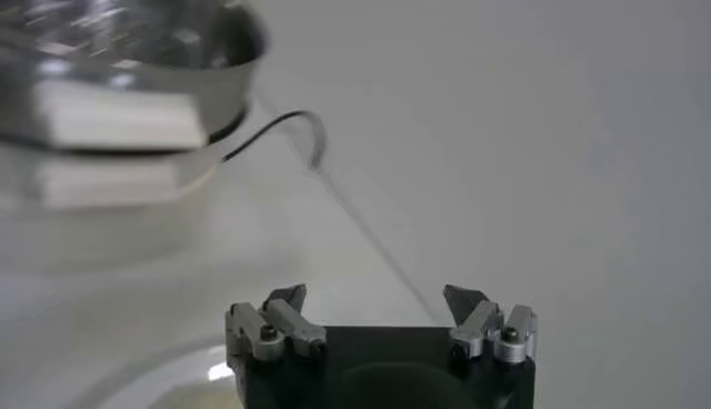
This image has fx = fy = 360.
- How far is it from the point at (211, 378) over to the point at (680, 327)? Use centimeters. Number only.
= 42.5
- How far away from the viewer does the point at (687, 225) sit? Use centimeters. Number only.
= 32.5
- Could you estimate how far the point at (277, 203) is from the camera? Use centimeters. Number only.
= 45.8
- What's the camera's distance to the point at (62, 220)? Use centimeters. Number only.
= 33.0
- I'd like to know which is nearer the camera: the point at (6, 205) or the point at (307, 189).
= point at (6, 205)
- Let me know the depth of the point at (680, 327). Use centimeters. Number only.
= 33.7
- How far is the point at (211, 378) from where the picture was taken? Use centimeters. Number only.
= 30.2
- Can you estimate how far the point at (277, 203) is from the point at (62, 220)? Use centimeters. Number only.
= 21.2
